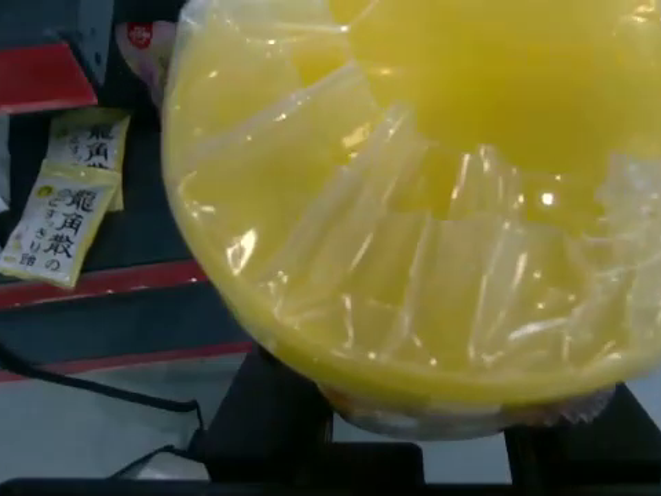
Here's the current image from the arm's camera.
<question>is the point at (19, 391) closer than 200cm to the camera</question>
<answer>Yes.</answer>
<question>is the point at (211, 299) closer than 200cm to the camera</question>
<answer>Yes.</answer>
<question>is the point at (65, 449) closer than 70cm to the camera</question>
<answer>No.</answer>
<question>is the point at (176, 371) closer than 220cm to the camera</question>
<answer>Yes.</answer>
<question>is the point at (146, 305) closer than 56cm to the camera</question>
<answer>No.</answer>
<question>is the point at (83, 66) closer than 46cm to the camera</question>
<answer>Yes.</answer>
